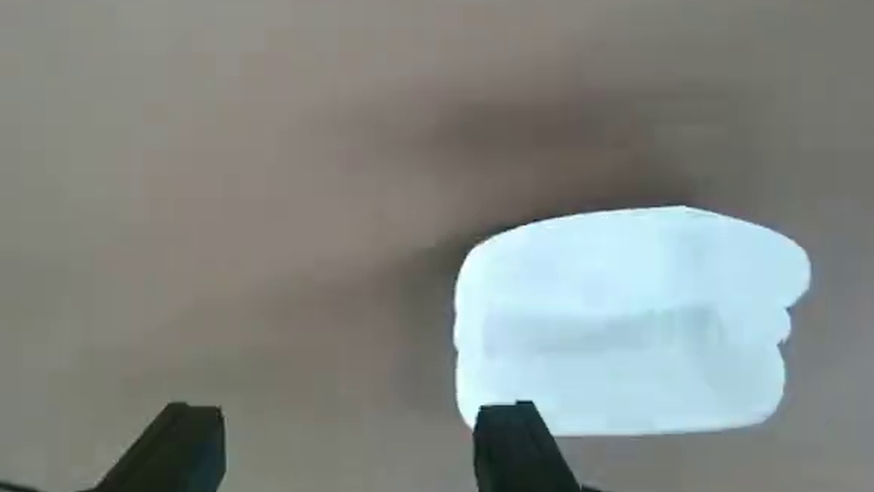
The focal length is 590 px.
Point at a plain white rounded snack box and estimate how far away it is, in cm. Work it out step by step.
Pixel: (638, 322)
Edge pixels: (456, 321), (789, 321)
Size in pixels = 789 - 456 = 333 px
Actual size ≈ 14.9 cm
Depth = focal length · actual size / size in pixels = 590 · 14.9 / 333 = 26.4 cm
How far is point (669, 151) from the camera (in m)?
0.261
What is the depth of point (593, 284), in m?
0.261
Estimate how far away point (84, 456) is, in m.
0.356
